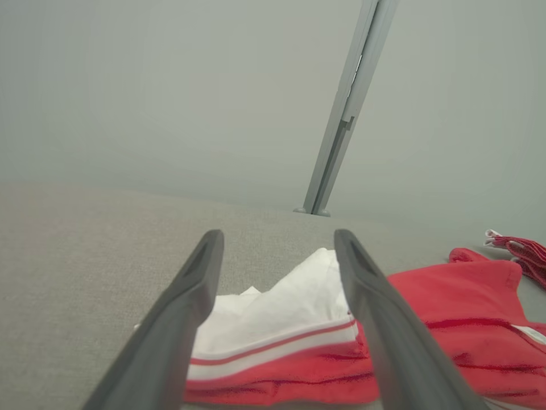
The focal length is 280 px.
Input: How far do you reckon the spot at pixel <273, 159> is from the spot at pixel <417, 152>? [centimeters] Number only.
Output: 39.1
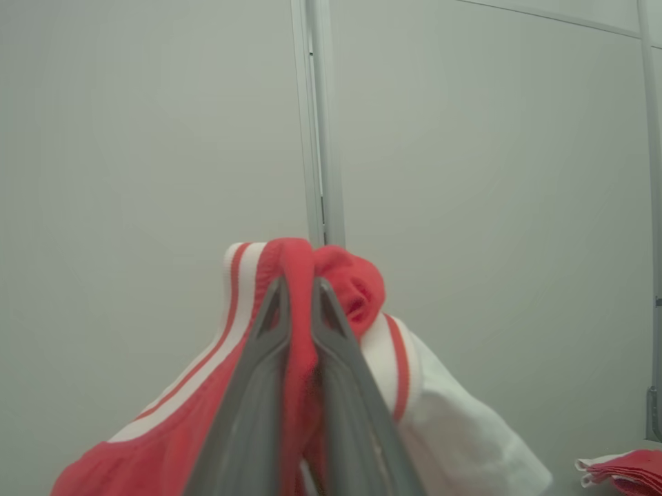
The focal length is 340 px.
Input: How far do you reckon the spot at pixel <199, 269> is from the spot at pixel <399, 162>? [centimeters] Number only.
Output: 44.3
